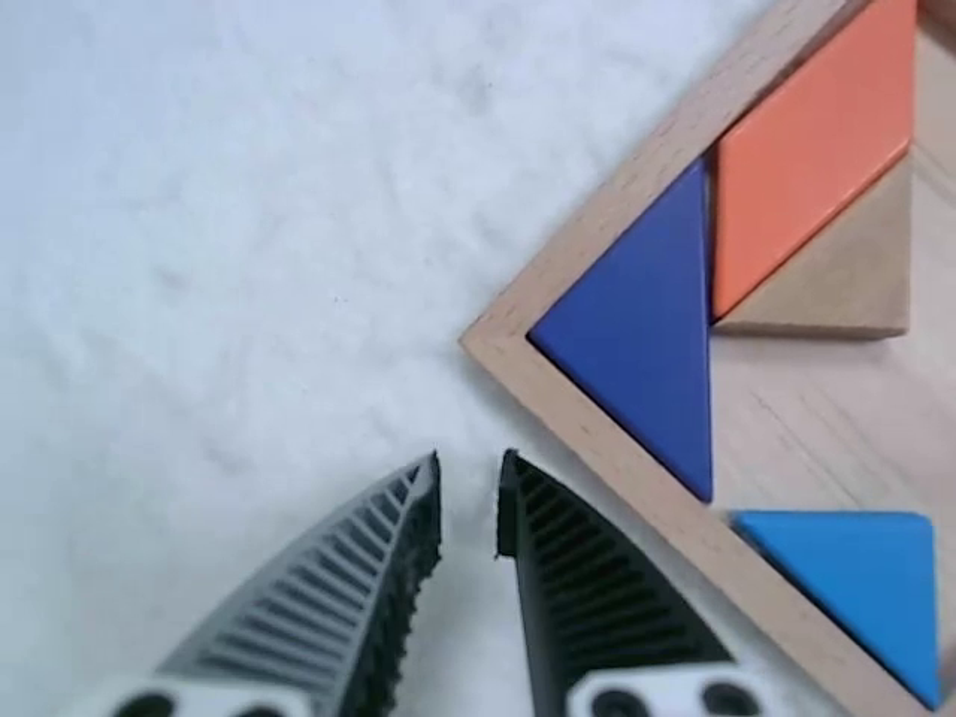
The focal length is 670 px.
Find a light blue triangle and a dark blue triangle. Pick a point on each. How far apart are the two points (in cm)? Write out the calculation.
Light blue triangle: at (859, 574), depth ≈ 12.3 cm
Dark blue triangle: at (641, 327), depth ≈ 12.9 cm
Offset in the image plane ≈ 5.9 cm
Depth offset = 12.9 - 12.3 = 0.6 cm
Distance = sqrt(offset in the image plane^2 + depth offset^2) = sqrt(5.9^2 + 0.6^2) = 5.9 cm
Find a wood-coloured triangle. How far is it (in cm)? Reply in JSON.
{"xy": [837, 286], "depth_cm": 12.4}
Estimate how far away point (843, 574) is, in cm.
12.3
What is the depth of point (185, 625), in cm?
14.7
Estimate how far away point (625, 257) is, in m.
0.130
